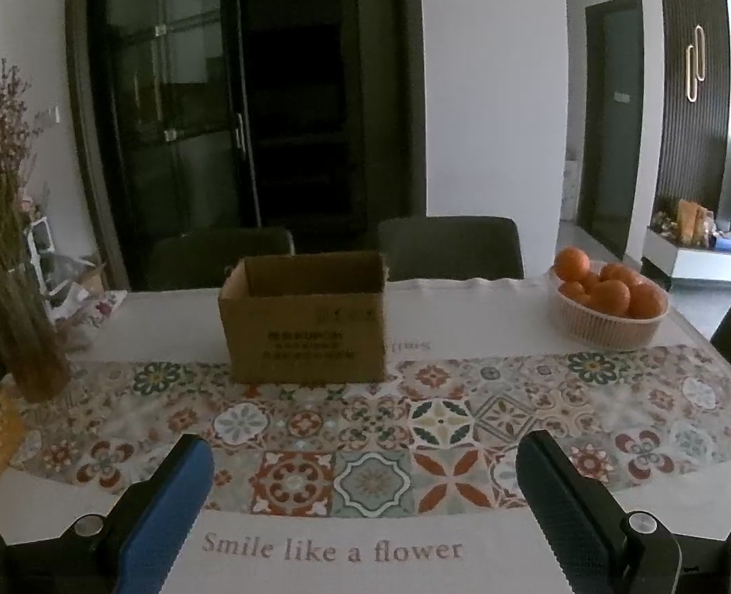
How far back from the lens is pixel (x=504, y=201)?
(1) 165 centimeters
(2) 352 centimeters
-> 1
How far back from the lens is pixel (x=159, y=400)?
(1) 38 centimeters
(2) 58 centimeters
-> 2
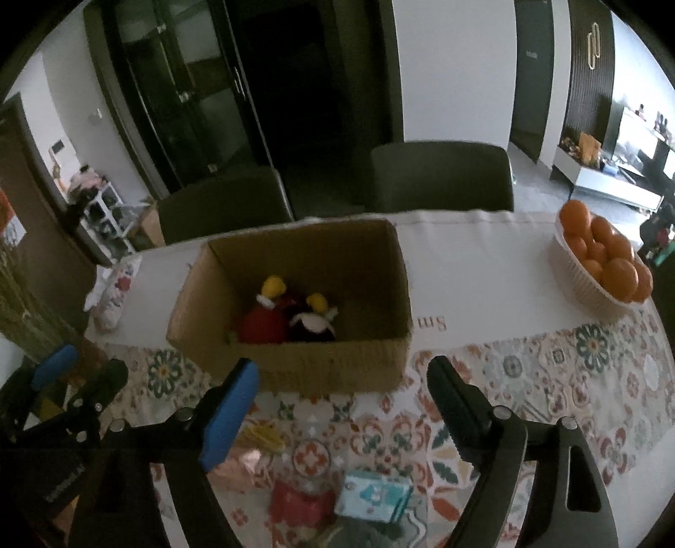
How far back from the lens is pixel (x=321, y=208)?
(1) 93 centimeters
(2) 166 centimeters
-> 2
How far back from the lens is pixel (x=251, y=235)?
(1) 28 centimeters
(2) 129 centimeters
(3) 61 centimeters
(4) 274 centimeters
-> 1
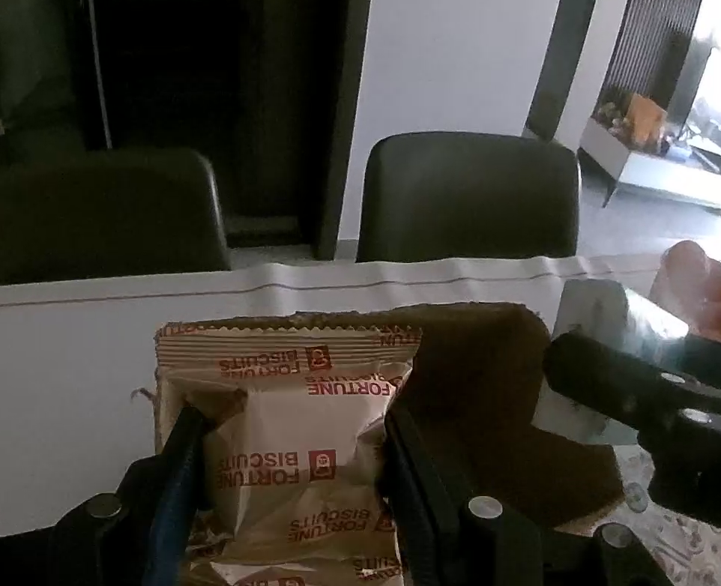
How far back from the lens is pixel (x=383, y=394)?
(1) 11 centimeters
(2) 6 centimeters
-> 1
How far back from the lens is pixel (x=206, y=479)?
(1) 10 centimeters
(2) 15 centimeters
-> 1
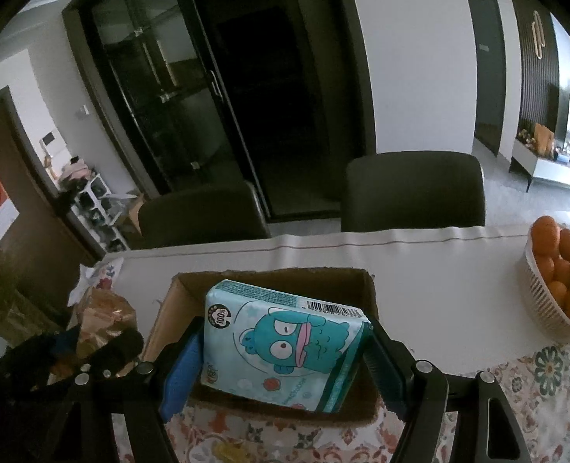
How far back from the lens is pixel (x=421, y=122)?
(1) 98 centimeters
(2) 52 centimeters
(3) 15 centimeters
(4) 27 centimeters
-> 1
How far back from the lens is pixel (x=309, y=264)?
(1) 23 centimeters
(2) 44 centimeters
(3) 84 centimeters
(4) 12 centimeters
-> 2
